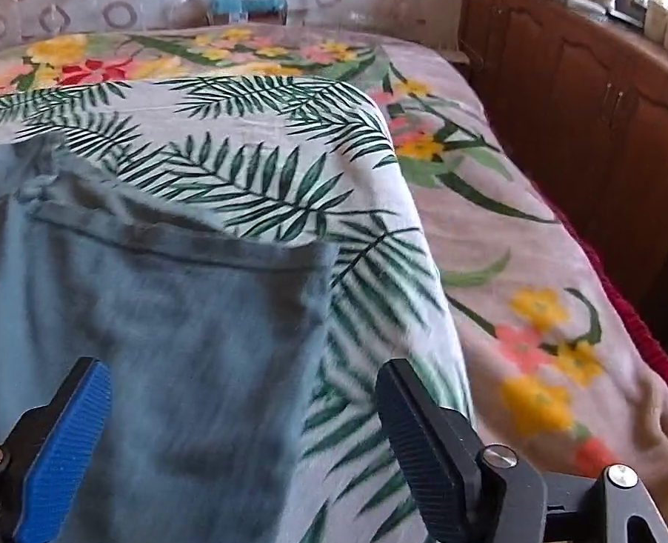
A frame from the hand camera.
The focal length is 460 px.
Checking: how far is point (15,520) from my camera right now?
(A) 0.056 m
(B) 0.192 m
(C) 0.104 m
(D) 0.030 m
(A)
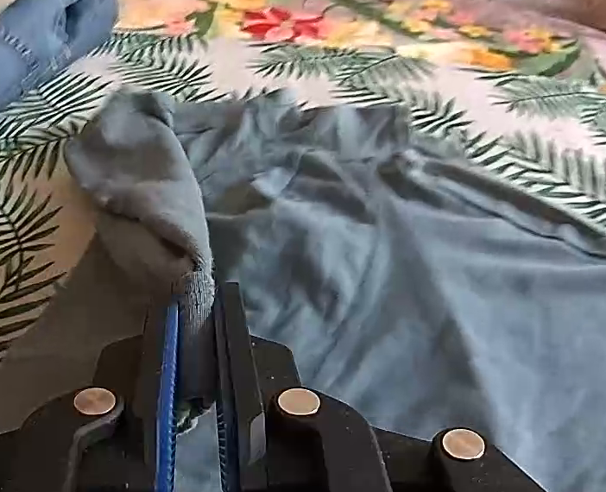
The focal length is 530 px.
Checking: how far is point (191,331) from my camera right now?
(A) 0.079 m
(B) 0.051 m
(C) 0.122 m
(C)
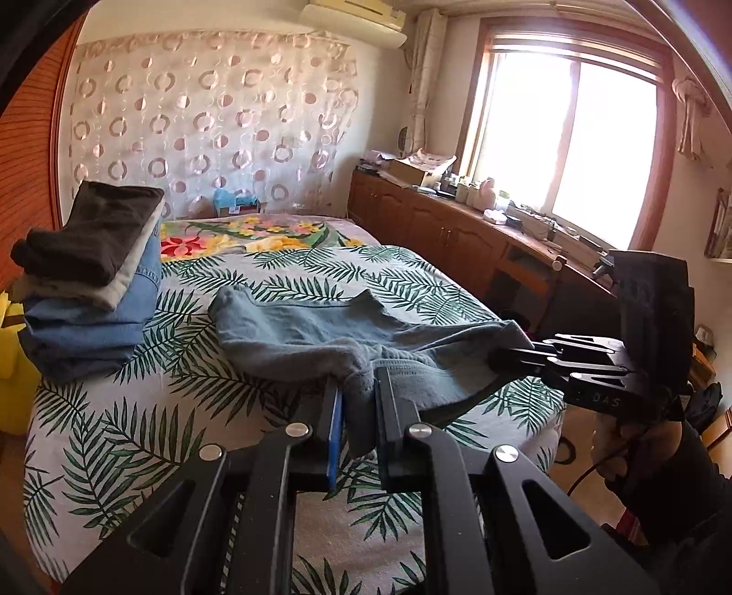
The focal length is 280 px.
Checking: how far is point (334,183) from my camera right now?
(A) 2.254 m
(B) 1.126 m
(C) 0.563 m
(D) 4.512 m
(A)
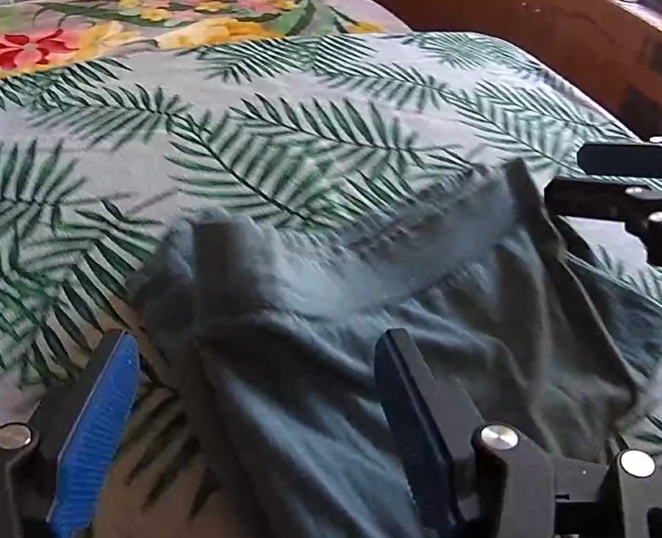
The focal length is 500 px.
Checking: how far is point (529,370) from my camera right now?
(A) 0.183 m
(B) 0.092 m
(A)
